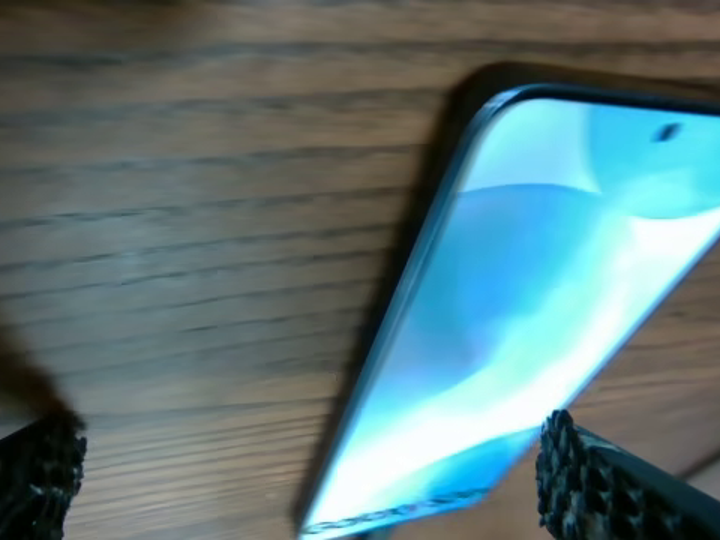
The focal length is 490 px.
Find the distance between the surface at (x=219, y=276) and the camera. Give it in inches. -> Approximately 3.2 inches.
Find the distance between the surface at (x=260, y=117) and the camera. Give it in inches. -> Approximately 2.5 inches.
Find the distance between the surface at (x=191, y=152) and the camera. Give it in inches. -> Approximately 2.5 inches.
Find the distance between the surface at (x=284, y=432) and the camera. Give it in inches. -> Approximately 4.8 inches.
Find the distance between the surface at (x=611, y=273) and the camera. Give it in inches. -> Approximately 4.3 inches.
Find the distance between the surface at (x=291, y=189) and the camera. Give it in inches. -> Approximately 2.9 inches.
